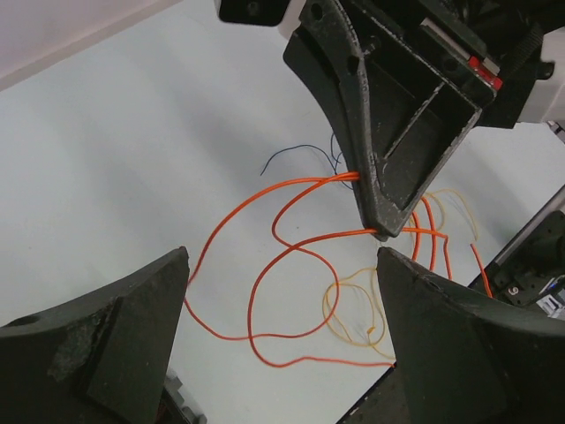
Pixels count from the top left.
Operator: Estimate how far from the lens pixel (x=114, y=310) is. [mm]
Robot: 86 mm.
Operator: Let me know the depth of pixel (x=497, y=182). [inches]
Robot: 24.4 in.
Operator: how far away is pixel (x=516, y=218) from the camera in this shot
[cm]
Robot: 60.7 cm.
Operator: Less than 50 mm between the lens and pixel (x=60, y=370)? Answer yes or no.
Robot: No.
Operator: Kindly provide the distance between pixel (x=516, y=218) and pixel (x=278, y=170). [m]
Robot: 0.432 m.
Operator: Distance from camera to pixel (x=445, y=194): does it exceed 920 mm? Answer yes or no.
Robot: No.
